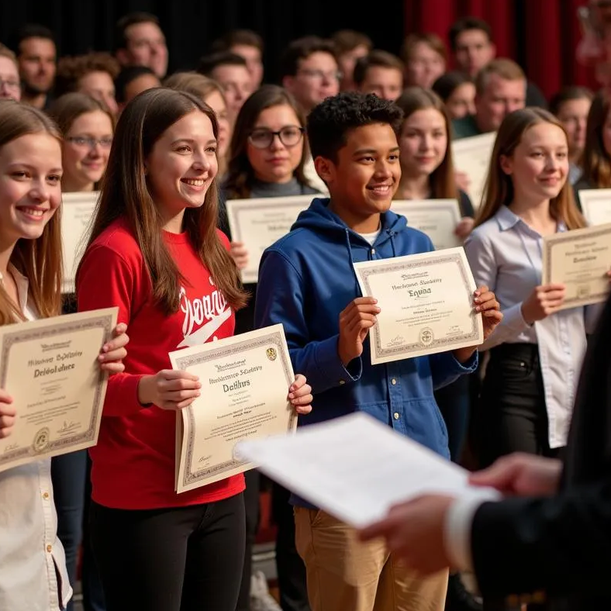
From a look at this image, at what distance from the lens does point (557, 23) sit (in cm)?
838

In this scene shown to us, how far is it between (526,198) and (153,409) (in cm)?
174

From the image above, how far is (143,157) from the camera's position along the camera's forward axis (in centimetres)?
270

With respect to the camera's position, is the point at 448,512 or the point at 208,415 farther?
the point at 208,415

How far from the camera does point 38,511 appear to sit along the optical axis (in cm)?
224

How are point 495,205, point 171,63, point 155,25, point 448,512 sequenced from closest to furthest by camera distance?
point 448,512
point 495,205
point 155,25
point 171,63

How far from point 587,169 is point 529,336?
1.24 metres

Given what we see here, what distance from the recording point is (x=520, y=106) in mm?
5311

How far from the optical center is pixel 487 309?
293 centimetres

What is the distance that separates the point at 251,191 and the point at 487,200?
87 cm

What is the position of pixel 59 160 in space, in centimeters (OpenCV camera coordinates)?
(-52, -31, 237)

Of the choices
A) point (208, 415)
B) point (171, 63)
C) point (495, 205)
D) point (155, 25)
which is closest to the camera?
point (208, 415)

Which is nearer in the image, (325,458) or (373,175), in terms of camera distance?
(325,458)

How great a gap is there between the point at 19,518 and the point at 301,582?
1716 millimetres

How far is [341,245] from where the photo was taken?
2.90 m

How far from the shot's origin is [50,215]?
7.73 feet

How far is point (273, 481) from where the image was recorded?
4362 millimetres

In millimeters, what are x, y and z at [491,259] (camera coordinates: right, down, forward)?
(604, -149, 3606)

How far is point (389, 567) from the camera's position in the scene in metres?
2.80

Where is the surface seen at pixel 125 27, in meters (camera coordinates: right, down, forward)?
(-1.00, -1.54, 6.15)

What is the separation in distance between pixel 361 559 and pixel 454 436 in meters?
1.46

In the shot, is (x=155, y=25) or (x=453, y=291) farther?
(x=155, y=25)

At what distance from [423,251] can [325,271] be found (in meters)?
0.35
